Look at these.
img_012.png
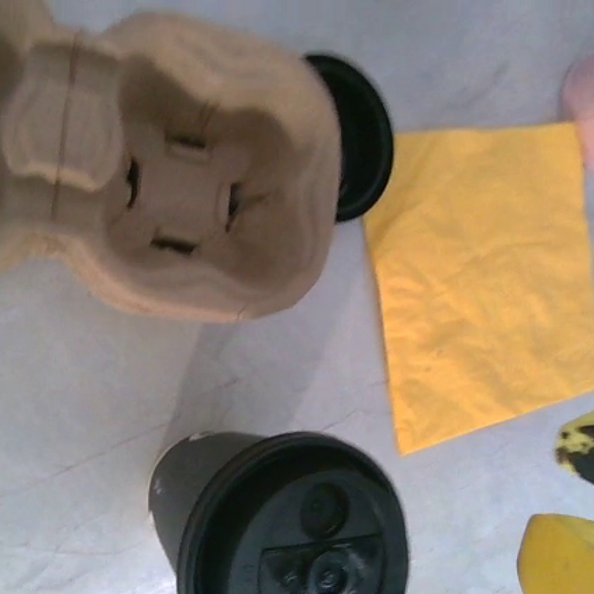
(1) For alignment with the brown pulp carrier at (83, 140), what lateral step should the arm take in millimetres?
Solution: 53 mm left
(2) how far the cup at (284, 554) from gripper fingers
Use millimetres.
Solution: 90 mm
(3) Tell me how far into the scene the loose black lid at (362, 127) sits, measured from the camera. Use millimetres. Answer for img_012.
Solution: 318 mm
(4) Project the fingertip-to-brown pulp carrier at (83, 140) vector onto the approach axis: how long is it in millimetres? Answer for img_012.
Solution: 123 mm
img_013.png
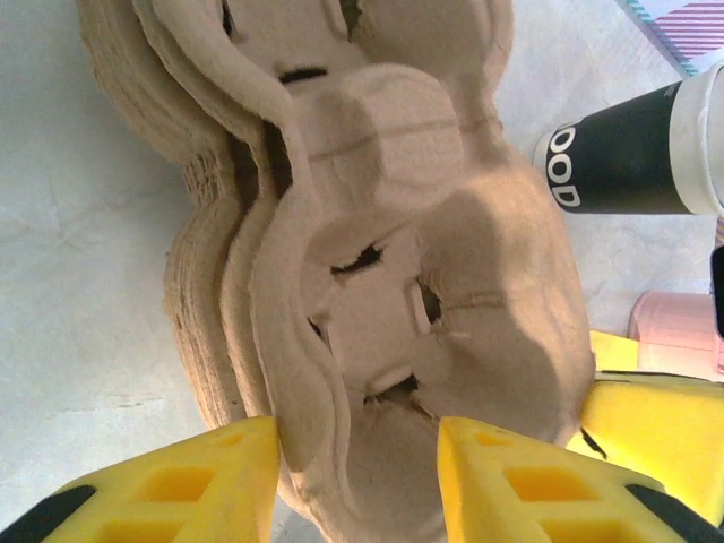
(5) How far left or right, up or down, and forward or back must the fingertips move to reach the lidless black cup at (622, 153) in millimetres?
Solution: 162 mm right / 20 mm up / 204 mm forward
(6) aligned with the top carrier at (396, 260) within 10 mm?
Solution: No
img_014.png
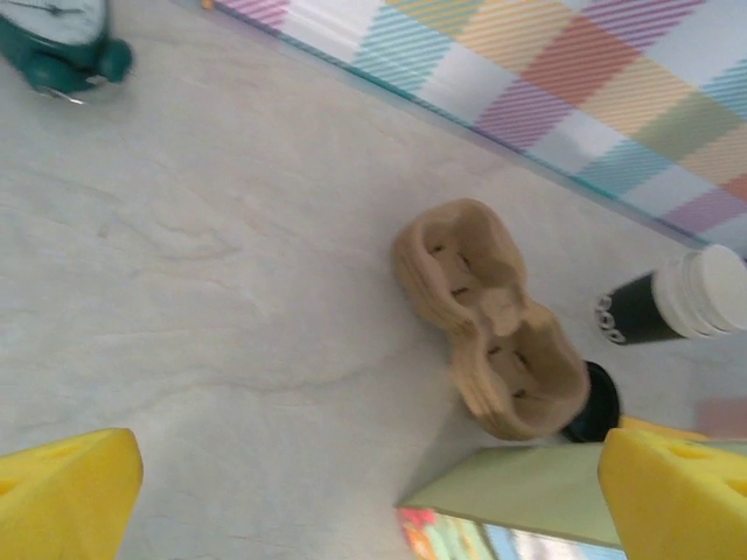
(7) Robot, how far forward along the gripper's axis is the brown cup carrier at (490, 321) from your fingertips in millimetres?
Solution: 266 mm
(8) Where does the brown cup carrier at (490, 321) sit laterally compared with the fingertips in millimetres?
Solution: 105 mm right
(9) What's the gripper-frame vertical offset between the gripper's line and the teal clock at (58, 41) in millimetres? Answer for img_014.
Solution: 85 mm up
